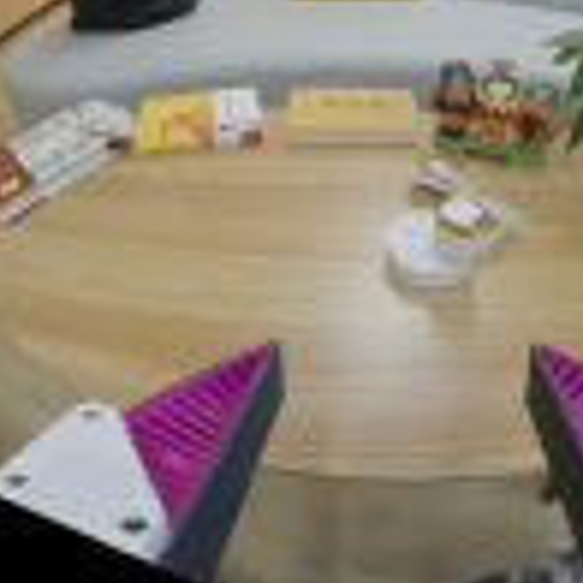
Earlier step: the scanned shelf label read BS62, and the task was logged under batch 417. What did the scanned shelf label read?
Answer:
It read BS62.
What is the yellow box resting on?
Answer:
The yellow box is resting on the wooden table.
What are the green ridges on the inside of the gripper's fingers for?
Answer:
The ridges on the gripper's fingers are magenta, not green, and they probably help it grip things.
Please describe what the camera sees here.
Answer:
A gripper with two pointed fingers reaches towards a light wooden table. Along the far edge are some printed items, a box and a group of colourful figurines, with a round white object and a cable nearer the middle. A pale grey seat and some green leaves are in the background.
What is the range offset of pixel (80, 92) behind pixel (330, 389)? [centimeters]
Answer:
Roughly 58.6cm.
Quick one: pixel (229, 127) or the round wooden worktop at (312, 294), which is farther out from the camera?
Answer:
Pixel (229, 127).
